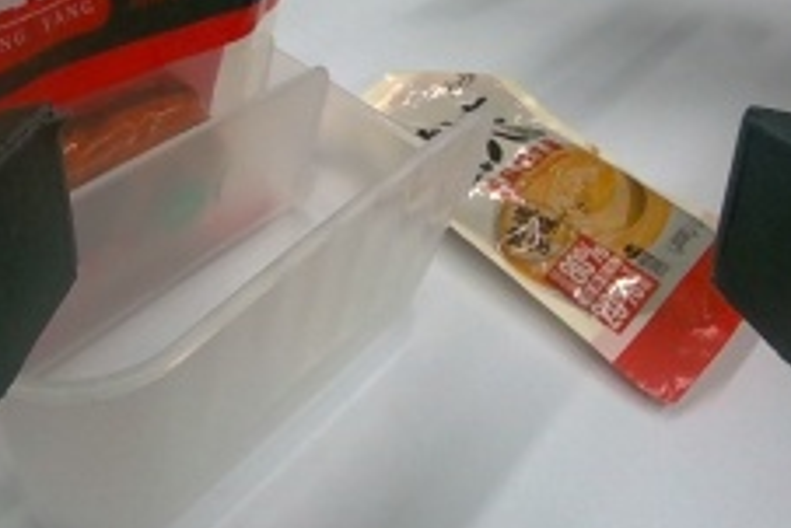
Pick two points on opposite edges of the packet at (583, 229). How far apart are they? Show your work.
Real size ≈ 16.0 cm
Edge pixels: (404, 73), (720, 349)
Size in the image = sqrt((720 - 404)^2 + (349 - 73)^2) = 420 px
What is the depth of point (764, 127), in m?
0.090
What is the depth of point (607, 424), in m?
0.224
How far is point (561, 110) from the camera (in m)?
0.341
